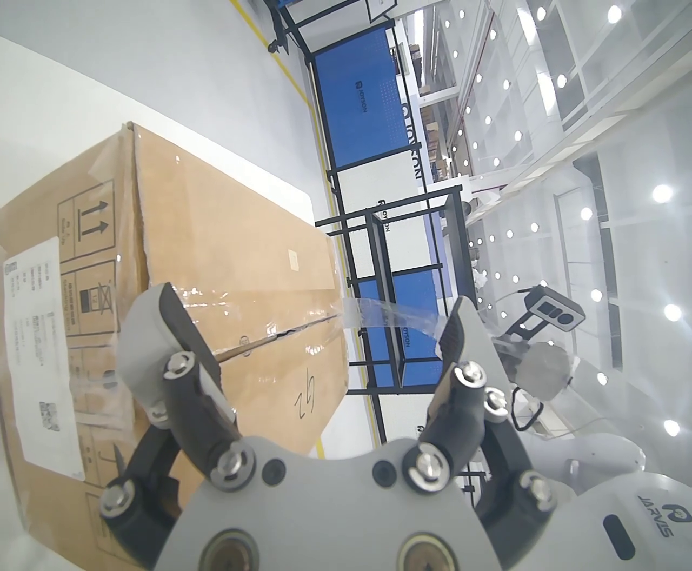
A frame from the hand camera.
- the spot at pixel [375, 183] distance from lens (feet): 10.1
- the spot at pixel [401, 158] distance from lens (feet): 9.7
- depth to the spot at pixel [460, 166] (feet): 17.0
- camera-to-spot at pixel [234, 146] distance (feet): 5.0
